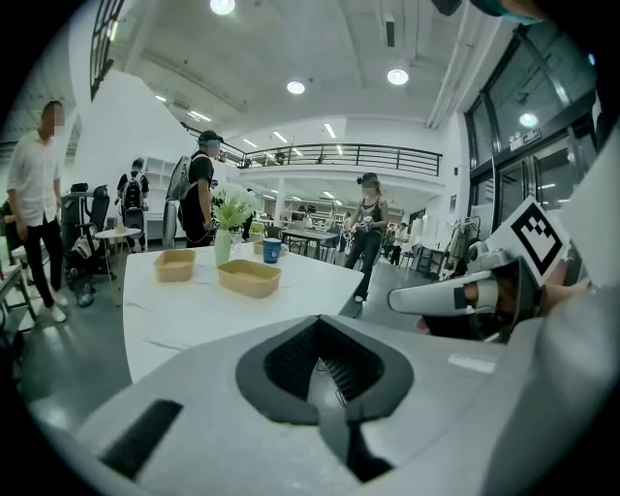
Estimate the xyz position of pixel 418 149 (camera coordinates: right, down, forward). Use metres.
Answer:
(2.998, -2.768, 3.272)

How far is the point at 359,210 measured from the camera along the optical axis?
5.988ft

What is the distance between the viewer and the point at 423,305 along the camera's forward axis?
10.8 centimetres

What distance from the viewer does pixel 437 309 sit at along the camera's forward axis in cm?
9.8

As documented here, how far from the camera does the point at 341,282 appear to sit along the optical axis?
0.491m

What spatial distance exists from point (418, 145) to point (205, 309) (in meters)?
5.370

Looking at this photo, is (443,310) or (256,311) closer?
(443,310)

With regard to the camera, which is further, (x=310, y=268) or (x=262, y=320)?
(x=310, y=268)

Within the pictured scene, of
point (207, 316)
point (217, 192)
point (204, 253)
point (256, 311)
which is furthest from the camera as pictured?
point (204, 253)

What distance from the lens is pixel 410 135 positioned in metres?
3.269

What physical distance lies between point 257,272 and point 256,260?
17.5 centimetres

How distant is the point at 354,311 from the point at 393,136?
15.772ft

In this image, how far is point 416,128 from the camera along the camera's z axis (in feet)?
10.345

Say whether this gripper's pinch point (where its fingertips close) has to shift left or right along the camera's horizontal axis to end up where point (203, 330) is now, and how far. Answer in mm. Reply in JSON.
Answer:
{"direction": "left", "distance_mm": 192}

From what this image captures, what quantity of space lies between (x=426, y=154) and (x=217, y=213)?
5.204m

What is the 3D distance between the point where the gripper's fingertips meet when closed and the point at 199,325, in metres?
0.240

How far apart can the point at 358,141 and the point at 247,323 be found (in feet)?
16.844

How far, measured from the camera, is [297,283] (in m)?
0.440

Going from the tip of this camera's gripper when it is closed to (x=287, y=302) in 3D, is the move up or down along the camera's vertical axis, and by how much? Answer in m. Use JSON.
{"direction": "down", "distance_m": 0.084}

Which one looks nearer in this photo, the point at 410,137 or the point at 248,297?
the point at 248,297

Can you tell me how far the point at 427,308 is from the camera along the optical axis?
105 mm

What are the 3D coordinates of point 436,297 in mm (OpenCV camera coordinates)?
(106, 46, 101)

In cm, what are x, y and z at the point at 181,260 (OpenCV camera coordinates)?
(-46.5, 5.4, 40.7)

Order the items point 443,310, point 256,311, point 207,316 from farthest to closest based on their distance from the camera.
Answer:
point 256,311
point 207,316
point 443,310

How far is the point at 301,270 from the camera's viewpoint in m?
0.553

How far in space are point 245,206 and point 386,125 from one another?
5.148 metres

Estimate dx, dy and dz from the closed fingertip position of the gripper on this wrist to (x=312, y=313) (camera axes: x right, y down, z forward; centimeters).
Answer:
(-1.3, 9.6, 19.1)
